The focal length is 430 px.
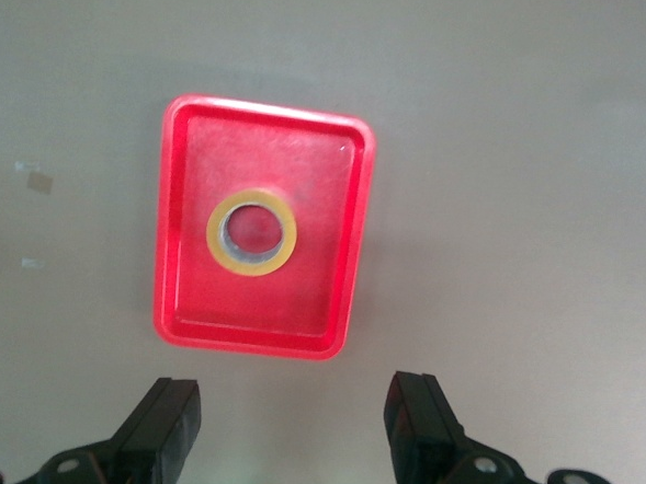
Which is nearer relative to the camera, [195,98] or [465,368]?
[195,98]

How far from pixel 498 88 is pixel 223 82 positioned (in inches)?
14.02

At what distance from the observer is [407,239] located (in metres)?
0.59

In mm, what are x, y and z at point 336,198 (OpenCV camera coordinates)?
(18, -58, 575)

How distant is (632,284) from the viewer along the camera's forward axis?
2.030 ft

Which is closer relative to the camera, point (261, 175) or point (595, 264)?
point (261, 175)

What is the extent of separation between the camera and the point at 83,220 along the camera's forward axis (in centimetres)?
56.9

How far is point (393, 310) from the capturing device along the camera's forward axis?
613mm

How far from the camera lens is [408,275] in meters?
0.60

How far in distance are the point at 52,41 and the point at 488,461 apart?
63.3cm

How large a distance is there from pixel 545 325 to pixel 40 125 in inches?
29.59

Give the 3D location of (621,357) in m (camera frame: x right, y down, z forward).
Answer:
(0.459, 0.178, 0.643)

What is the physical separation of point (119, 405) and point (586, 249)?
0.72m

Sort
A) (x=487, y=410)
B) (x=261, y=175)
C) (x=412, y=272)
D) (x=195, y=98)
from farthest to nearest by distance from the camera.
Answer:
(x=487, y=410)
(x=412, y=272)
(x=261, y=175)
(x=195, y=98)

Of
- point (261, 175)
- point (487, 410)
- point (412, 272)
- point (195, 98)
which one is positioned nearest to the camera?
point (195, 98)

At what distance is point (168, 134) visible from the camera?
1.711 ft

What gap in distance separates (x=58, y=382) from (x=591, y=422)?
82.4 cm

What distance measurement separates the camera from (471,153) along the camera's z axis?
57.0 cm

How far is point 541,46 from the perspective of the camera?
0.55 meters

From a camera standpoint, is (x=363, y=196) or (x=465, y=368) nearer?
(x=363, y=196)

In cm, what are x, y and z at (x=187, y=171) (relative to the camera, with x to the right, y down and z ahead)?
(-17.9, -9.3, 56.0)

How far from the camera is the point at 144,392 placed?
622mm

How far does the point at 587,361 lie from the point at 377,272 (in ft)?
1.18
